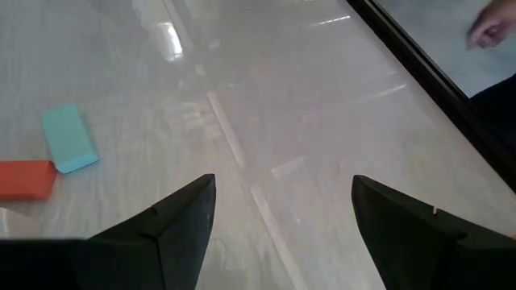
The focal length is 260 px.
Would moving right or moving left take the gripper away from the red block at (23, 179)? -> right
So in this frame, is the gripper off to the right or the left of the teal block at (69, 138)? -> right
